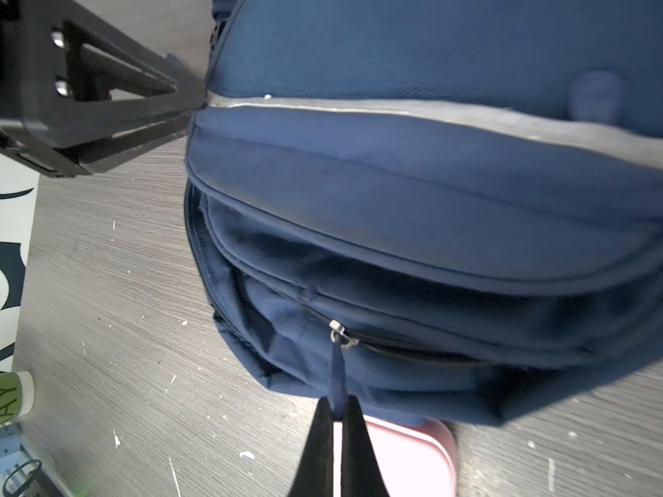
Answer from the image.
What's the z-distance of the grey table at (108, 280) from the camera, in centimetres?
It's about 38 centimetres away.
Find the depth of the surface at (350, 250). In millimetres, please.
Its depth is about 105 millimetres.
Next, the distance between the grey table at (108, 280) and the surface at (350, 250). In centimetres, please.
It comes to 41 centimetres.
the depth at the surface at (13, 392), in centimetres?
The surface at (13, 392) sits about 44 centimetres away.
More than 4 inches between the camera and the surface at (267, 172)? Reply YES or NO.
YES.
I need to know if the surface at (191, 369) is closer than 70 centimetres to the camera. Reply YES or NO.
YES.
